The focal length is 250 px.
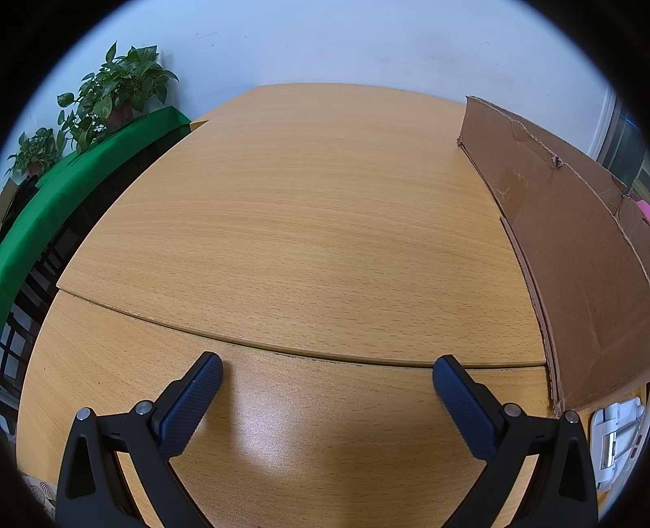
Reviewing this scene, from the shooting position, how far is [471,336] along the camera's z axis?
0.377 ft

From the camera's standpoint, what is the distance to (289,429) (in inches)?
3.60

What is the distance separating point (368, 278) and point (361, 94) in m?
0.519

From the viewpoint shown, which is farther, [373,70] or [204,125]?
[373,70]

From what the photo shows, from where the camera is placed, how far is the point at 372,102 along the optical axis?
0.390 meters

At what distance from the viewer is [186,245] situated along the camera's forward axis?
15.3 centimetres

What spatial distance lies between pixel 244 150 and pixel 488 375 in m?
0.296

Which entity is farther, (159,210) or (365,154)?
(365,154)

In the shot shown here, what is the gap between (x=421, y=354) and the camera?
11.1cm

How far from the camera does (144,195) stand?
0.200 m

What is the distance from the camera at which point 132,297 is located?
128 millimetres

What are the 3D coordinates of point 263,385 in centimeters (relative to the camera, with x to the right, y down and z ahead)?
(-2.8, 4.7, 10.3)

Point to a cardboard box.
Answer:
[569, 252]

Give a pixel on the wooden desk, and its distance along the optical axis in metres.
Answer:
[317,228], 0.161 metres

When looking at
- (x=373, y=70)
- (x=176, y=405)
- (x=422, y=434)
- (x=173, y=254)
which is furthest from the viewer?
(x=373, y=70)

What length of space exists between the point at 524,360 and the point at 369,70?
768 millimetres

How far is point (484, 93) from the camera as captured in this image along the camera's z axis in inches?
19.02

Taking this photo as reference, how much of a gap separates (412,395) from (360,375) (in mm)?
26

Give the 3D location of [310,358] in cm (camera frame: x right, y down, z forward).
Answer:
(-0.7, 3.6, 11.1)
